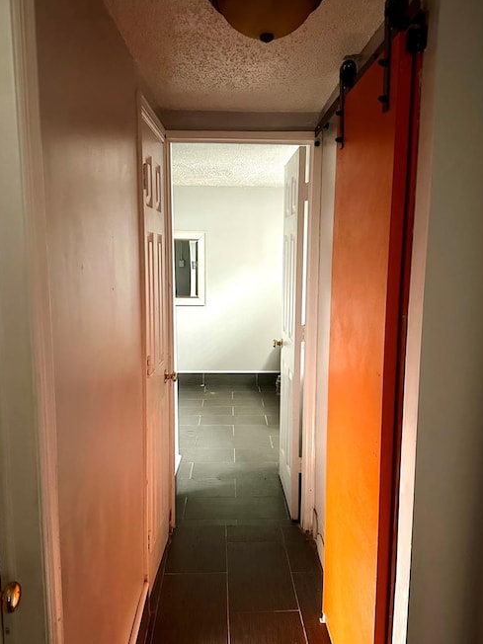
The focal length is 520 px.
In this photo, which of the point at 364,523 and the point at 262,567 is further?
the point at 262,567

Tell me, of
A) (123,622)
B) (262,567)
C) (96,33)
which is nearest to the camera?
(96,33)

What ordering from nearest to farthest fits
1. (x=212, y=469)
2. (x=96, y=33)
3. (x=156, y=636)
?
1. (x=96, y=33)
2. (x=156, y=636)
3. (x=212, y=469)

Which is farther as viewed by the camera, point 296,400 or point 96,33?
point 296,400

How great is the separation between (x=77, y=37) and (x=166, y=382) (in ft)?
6.21

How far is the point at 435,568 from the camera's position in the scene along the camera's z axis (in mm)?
1381

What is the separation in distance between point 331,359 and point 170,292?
120 centimetres

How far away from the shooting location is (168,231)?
2847 mm

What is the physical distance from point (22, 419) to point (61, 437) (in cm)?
17

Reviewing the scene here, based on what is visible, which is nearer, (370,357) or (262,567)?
(370,357)

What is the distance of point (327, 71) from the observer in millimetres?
2097

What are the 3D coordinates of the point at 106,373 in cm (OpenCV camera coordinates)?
(-40, 16, 157)

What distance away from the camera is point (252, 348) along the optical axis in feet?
20.7

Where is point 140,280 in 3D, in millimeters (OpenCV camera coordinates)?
(-409, -169, 2146)

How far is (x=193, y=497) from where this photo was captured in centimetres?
341

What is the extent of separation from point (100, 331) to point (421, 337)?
0.88m

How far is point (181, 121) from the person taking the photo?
9.01 feet

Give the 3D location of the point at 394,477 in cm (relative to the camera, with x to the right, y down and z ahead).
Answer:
(44, 45, 149)

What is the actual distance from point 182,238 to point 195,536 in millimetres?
3937

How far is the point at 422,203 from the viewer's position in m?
1.32

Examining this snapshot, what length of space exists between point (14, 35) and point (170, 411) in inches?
90.6

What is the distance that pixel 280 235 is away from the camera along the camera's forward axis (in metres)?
6.22

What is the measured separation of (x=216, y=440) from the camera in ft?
14.7
